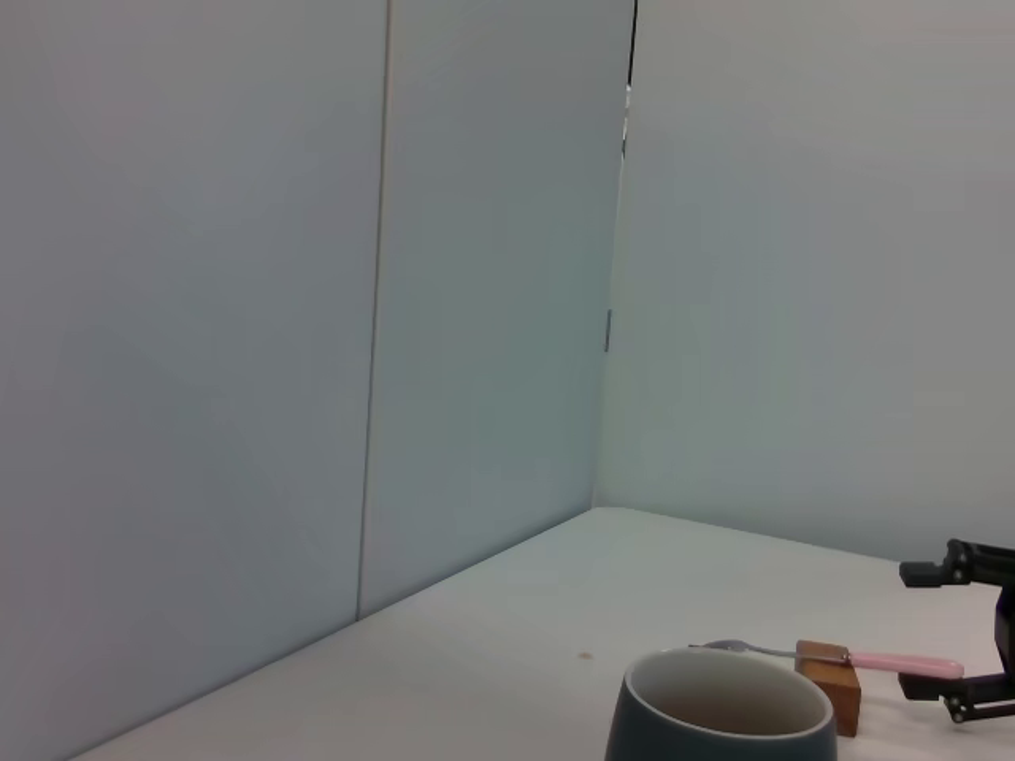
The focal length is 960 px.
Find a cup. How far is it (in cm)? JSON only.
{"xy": [692, 704], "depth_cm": 40.7}
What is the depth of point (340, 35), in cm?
57.0
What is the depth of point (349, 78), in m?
0.584
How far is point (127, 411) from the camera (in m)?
0.465
